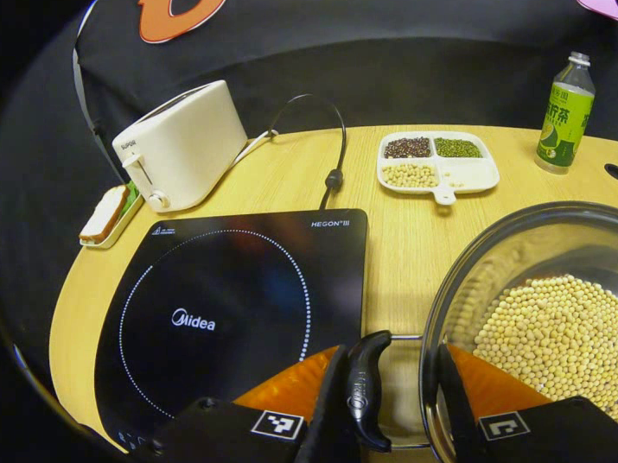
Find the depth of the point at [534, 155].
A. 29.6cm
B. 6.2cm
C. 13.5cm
A
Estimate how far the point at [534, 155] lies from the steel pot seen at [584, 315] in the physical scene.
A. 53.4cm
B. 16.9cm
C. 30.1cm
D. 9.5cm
C
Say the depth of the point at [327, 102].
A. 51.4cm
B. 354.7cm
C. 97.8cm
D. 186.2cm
A
